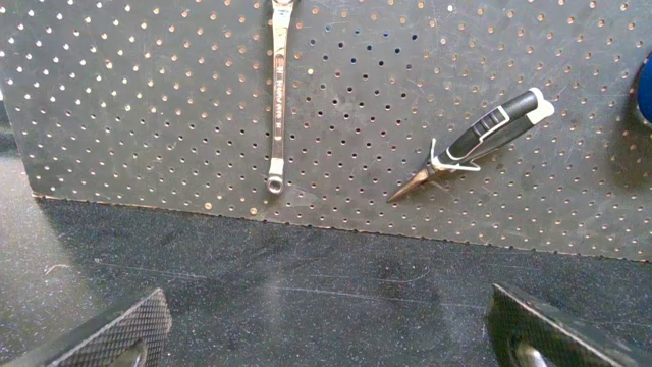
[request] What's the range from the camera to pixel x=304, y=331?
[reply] about 267mm
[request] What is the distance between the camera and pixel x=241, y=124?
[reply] about 336mm
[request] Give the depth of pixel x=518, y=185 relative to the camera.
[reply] about 346mm
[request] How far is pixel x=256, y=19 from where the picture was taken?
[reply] about 293mm
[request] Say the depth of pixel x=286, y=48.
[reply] about 302mm
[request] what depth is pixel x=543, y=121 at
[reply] about 316mm
